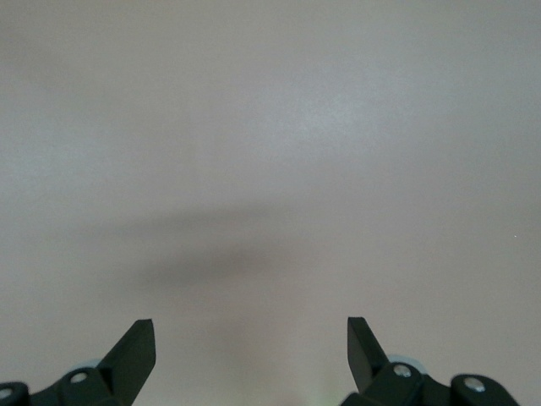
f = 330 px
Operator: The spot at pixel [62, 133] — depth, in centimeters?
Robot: 60.1
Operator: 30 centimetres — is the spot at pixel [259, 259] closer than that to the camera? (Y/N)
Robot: N
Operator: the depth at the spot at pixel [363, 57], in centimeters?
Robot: 56.9
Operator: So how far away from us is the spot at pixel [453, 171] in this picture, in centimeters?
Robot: 59.1
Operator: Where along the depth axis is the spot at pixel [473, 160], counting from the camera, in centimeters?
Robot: 58.7
